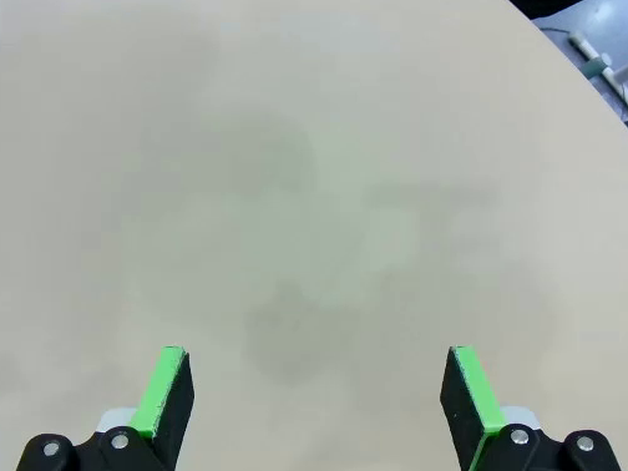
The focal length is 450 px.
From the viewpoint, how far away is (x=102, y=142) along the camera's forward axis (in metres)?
0.251

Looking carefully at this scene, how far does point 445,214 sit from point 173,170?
0.174m

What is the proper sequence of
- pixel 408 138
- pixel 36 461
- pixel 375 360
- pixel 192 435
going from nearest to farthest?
pixel 36 461
pixel 192 435
pixel 375 360
pixel 408 138

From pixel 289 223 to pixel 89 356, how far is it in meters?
0.144

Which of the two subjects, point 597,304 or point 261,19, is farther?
point 597,304

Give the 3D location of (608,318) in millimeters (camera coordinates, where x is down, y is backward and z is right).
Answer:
(67, -310, 241)

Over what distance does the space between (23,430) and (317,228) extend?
0.225 meters

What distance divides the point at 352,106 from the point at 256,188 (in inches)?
3.29

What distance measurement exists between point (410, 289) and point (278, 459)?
132mm

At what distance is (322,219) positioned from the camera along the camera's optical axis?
272mm

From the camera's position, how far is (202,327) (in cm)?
25.0

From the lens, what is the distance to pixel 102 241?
24.4cm

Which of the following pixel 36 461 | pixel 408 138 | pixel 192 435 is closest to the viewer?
pixel 36 461

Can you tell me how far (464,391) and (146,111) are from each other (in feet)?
0.774

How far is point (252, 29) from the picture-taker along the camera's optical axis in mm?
279

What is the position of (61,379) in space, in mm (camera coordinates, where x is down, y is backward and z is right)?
(85, -229, -149)

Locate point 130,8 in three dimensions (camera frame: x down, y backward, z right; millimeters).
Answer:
(-156, -264, -125)

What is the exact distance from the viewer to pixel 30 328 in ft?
0.750

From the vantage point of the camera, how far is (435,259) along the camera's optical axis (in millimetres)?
283

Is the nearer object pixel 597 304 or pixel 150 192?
pixel 150 192

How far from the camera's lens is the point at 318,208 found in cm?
27.2

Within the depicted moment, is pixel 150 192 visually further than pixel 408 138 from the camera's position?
No

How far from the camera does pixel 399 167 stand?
0.940 ft
